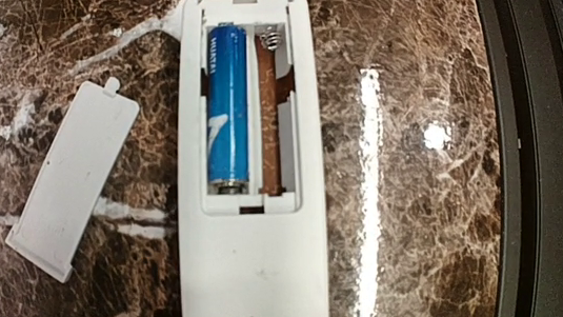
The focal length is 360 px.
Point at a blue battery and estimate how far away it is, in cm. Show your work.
Position in the image: (227, 50)
Edges: (228, 25), (228, 192)
Size in pixels = 192 - 25 = 167 px
Physical size ≈ 4.4 cm
Depth = focal length * physical size / size in pixels = 360 * 4.4 / 167 = 9.5 cm
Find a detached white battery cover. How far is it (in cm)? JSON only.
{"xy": [101, 116], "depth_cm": 10.9}
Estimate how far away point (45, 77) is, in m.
0.11
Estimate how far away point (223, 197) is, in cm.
8.7
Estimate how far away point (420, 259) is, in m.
0.10
